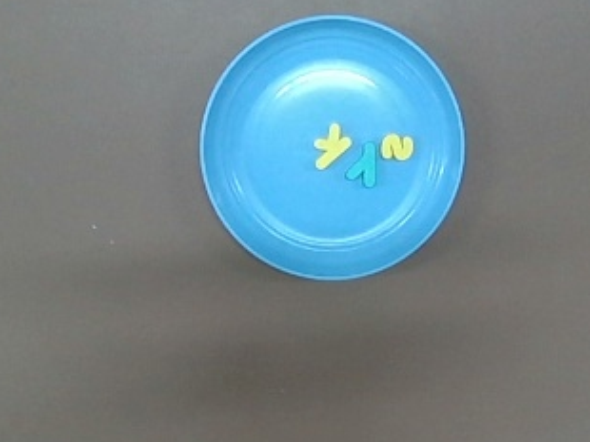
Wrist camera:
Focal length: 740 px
Operator: Teleop here, how wide is the blue plate at (278, 210) so I can set the jaws? No need to be exact.
Robot: 199 millimeters
